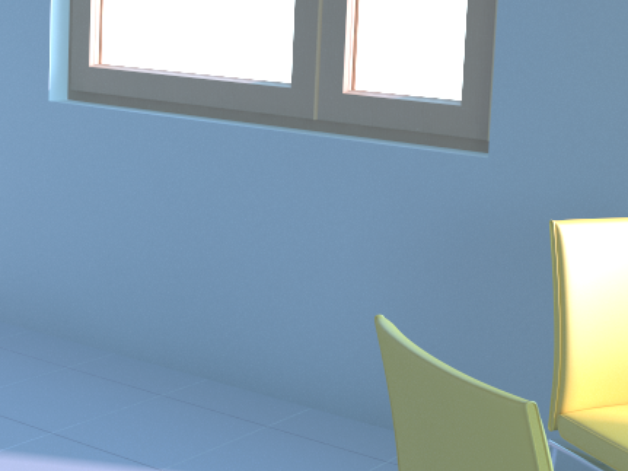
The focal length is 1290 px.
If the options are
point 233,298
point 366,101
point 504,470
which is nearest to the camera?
point 504,470

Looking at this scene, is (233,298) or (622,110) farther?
(233,298)

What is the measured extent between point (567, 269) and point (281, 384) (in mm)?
1325

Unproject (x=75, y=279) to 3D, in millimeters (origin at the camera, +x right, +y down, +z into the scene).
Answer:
(-711, 128, 3872)

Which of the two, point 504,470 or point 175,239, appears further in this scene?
point 175,239

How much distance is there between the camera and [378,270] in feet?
10.6

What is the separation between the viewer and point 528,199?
9.73 ft

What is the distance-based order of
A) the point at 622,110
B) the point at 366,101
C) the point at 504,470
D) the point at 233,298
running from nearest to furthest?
the point at 504,470 < the point at 622,110 < the point at 366,101 < the point at 233,298

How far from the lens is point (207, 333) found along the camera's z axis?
3.59m

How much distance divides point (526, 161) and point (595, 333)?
28.3 inches

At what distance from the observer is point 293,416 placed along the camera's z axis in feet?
11.0

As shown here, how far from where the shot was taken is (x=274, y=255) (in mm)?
3420

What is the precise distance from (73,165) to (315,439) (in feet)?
3.87

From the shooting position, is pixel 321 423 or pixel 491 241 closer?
pixel 491 241

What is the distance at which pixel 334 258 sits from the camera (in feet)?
10.9

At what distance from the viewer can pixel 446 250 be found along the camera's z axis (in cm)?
311

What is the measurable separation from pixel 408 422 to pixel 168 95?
88.0 inches

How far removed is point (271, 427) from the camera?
326 cm

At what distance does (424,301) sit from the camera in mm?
3167

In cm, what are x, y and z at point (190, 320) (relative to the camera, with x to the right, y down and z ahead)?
(-34, 23, 362)

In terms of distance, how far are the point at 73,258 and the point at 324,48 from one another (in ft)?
3.54

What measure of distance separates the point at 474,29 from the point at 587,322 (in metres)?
0.98

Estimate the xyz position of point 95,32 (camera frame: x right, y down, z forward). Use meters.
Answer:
(-0.65, -0.60, 3.79)
